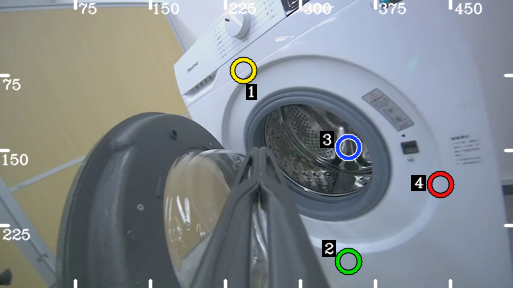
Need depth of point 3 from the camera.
771 mm
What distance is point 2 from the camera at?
498 mm
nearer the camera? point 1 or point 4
Point 4
